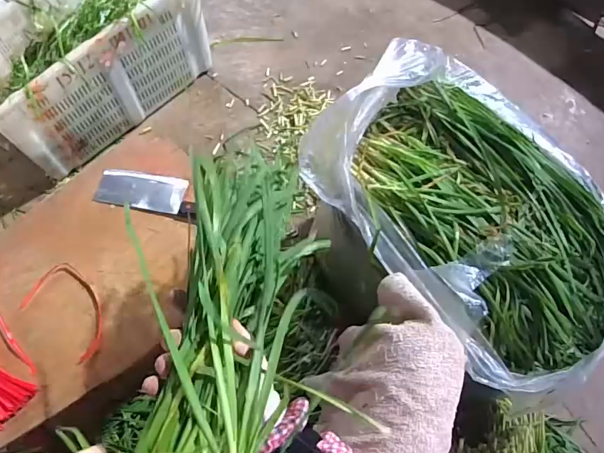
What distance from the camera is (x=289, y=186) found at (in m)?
0.53

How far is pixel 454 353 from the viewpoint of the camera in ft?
1.53

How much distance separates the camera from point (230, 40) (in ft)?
4.27

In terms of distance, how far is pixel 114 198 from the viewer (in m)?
0.72

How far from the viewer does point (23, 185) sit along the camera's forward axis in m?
1.09

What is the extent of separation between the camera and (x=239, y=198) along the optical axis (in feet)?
1.48

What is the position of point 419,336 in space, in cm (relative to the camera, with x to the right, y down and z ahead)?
(13.9, 12.1, 47.5)

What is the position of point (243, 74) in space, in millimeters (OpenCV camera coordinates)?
(-158, -441, 1224)

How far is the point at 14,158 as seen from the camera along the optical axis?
3.652ft

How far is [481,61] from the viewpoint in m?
1.23

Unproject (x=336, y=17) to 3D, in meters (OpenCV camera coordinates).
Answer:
(0.151, -0.673, 1.344)

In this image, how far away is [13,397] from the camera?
545mm
